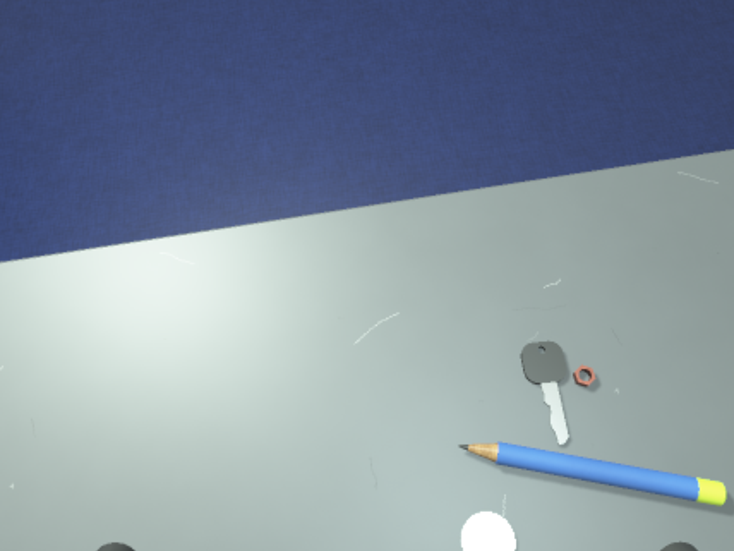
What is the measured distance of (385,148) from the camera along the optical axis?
3.970 ft

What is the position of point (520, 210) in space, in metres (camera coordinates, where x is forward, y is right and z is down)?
(0.371, 0.092, -0.039)

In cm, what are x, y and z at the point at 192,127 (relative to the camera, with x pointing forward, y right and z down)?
(125.7, -35.6, -30.2)

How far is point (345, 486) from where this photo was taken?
315mm

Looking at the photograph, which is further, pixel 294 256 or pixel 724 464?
pixel 294 256

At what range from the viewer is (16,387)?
34.5cm

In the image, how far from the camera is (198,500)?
316 millimetres

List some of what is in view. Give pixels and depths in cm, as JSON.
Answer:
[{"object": "coin", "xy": [487, 541], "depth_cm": 29.9}, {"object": "pen", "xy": [602, 472], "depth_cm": 30.0}, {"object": "key", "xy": [547, 378], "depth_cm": 32.7}, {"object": "nut", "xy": [589, 371], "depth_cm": 32.6}]

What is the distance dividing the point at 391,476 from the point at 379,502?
1.4 cm

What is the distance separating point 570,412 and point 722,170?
7.15 inches

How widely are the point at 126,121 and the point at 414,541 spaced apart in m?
1.191

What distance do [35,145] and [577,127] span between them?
43.14 inches

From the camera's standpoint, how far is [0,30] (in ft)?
4.589

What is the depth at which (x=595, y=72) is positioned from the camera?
4.111ft

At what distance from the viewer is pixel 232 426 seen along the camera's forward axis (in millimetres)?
330

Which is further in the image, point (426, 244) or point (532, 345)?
point (426, 244)

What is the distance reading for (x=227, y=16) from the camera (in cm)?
137.5
